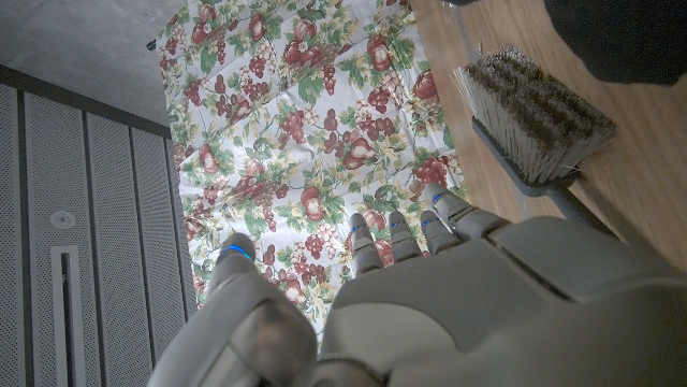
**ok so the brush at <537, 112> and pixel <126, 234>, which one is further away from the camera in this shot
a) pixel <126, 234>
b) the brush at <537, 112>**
a

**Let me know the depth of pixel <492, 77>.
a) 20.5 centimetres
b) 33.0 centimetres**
a

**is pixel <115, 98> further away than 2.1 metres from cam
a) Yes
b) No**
b

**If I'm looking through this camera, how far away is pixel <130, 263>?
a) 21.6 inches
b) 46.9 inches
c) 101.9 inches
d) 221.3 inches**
b

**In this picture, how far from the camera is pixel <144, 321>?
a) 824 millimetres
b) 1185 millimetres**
b

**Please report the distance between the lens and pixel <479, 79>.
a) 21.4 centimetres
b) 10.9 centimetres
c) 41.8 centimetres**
a

